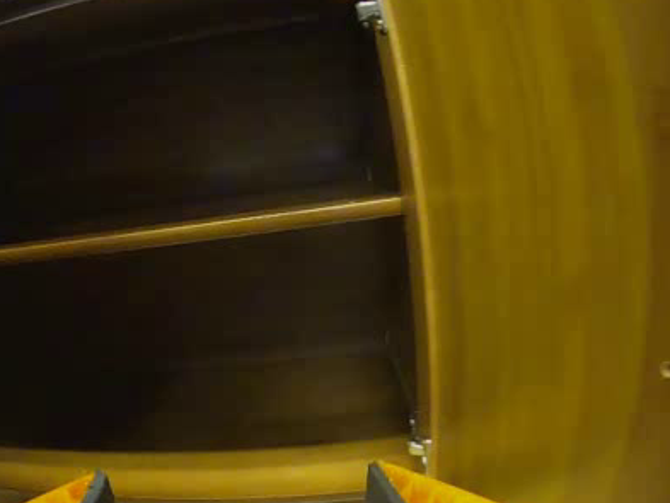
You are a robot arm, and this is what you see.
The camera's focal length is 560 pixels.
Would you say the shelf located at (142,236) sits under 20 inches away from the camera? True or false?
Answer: true
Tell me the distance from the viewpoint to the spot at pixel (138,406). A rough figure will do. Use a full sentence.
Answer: Seen from the camera, the spot at pixel (138,406) lies at a depth of 27 inches.
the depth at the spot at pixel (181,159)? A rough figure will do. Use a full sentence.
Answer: The image puts the spot at pixel (181,159) at a depth of 30 inches.
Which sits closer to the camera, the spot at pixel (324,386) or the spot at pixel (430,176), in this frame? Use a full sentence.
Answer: Between the spot at pixel (324,386) and the spot at pixel (430,176), the lens is nearest to the spot at pixel (430,176).
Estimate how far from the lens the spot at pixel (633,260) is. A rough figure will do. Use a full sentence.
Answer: The spot at pixel (633,260) is at a depth of 6 inches.
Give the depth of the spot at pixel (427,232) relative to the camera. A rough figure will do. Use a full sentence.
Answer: In this image, the depth of the spot at pixel (427,232) is roughly 15 inches.
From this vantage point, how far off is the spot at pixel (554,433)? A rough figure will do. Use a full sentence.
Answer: The spot at pixel (554,433) sits 8 inches from the camera.
